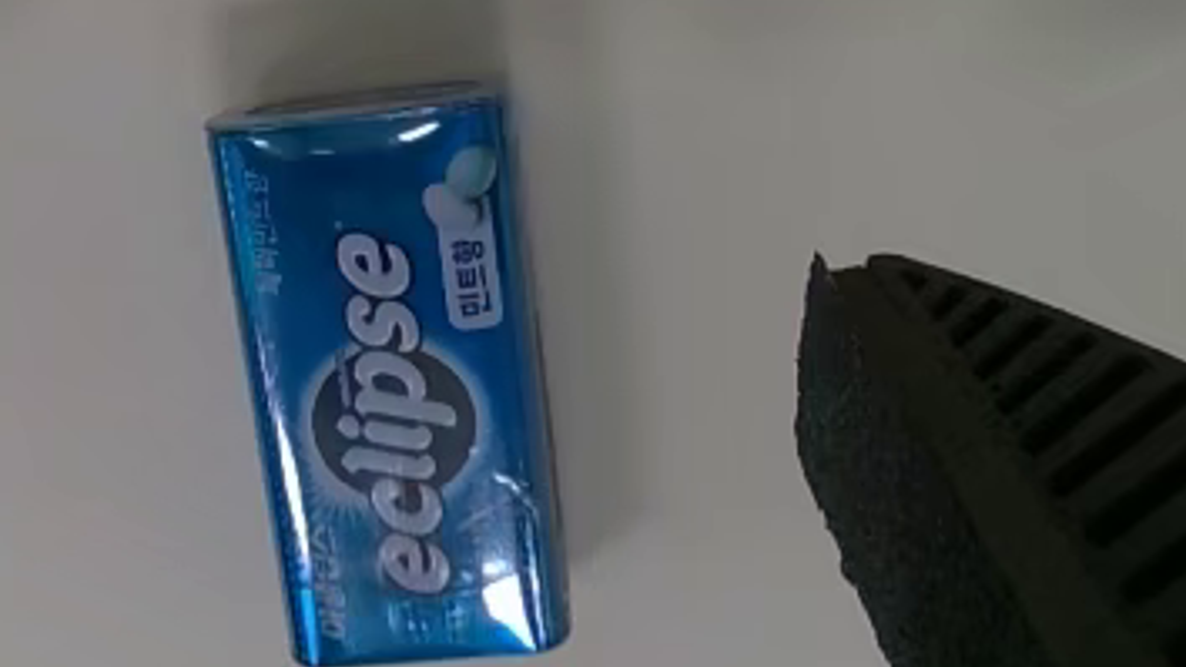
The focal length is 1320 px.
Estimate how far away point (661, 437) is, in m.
0.193
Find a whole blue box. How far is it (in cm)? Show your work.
Location: (370, 206)
Edges: (354, 99), (431, 657)
Apparent size = sqrt((431 - 354)**2 + (657 - 99)**2) = 563 px
Physical size ~ 7.7 cm
Distance = focal length * physical size / apparent size = 1320 * 7.7 / 563 = 18.1 cm
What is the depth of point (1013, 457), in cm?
8.6
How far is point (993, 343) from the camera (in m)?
0.099
